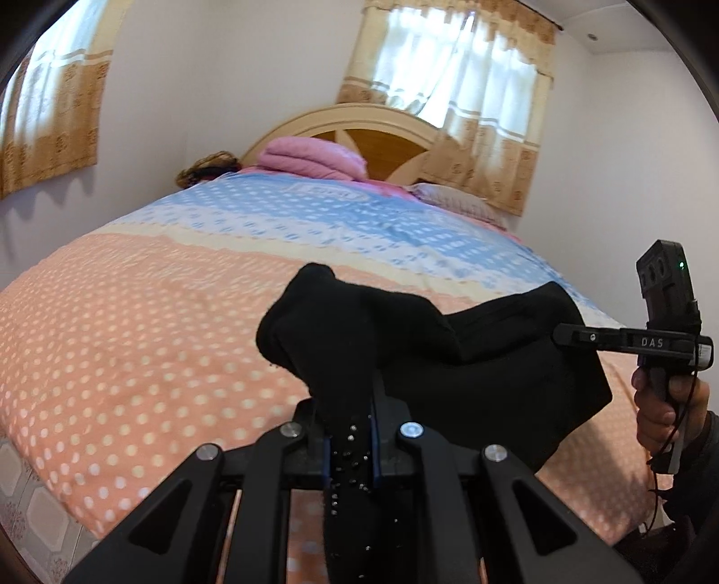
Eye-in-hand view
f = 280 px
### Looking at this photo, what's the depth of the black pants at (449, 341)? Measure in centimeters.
15.0cm

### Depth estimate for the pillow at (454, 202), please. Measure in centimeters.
146.8cm

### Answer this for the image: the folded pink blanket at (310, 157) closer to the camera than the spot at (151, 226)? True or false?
false

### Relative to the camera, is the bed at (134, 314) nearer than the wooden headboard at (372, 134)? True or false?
true

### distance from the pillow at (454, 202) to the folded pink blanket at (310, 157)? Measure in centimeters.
86.4cm

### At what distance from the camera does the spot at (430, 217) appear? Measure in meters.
1.052m

